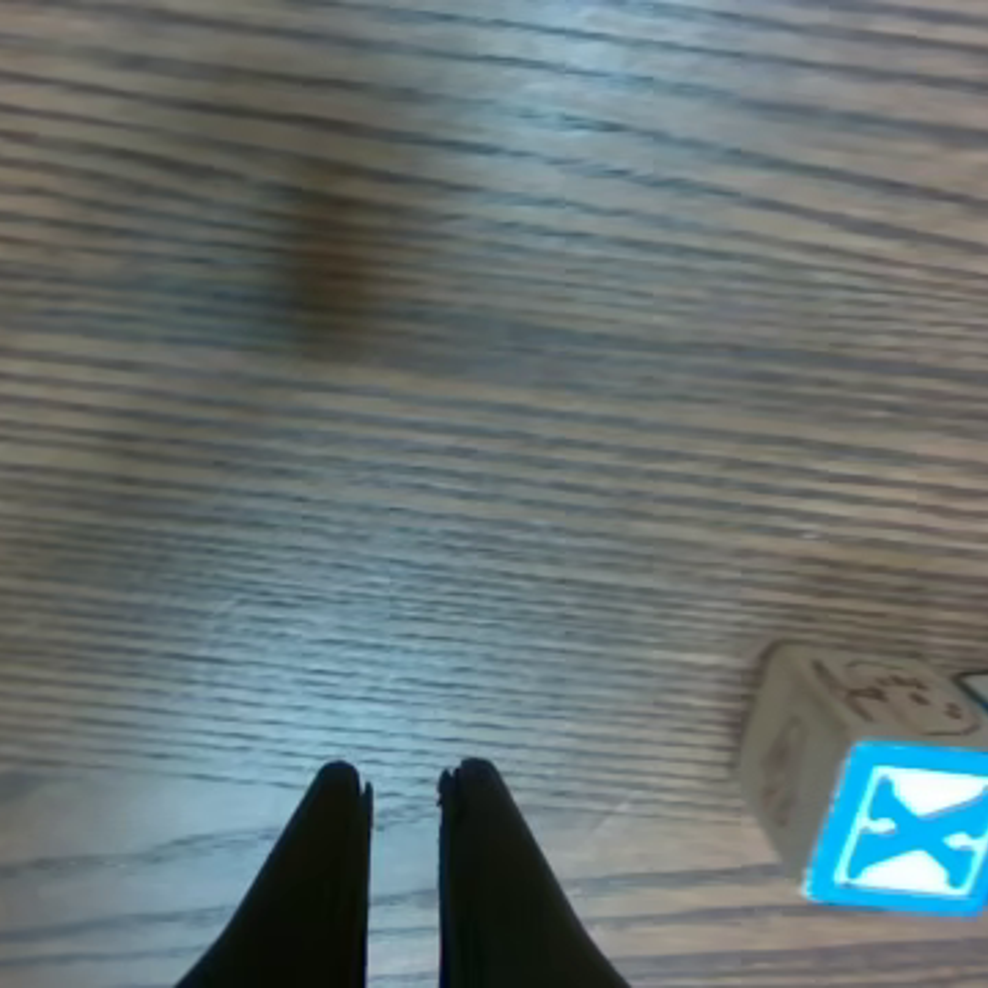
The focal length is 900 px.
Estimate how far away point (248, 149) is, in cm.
13.1
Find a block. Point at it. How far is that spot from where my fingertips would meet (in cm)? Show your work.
Where the fingertips would meet: at (385, 811), depth ≈ 9.5 cm
Block: at (893, 780), depth ≈ 13.1 cm
Forward = object depth - fingertip depth = 13.1 - 9.5 = 3.6 cm
Right of the fingertips ≈ 7.5 cm
Down from the fingertips ≈ 0.8 cm
Distance = √(forward² + right² + down²) = √(3.6² + 7.5² + 0.8²) = 8.4 cm
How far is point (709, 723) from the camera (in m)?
0.162
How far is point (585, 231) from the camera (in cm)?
13.5
